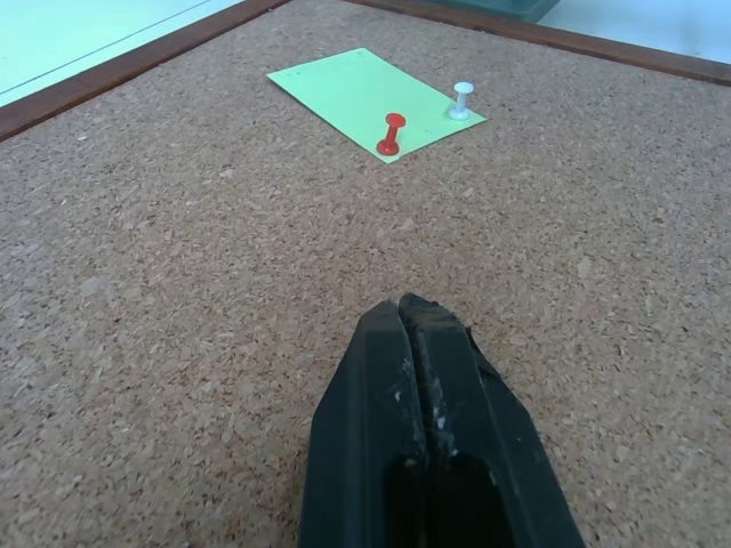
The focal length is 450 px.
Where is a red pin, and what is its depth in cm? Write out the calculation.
Location: (391, 136)
Edge pixels: (386, 155), (396, 113)
Size in pixels = √((396 − 386)² + (155 − 113)²) = 43 px
Actual size ≈ 1.4 cm
Distance = focal length × actual size ÷ size in pixels = 450 × 1.4 ÷ 43 = 14.7 cm
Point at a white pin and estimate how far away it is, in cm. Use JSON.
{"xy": [463, 102], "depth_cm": 16.4}
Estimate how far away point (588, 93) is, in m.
0.18
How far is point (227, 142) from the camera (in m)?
0.15
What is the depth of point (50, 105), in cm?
16.6
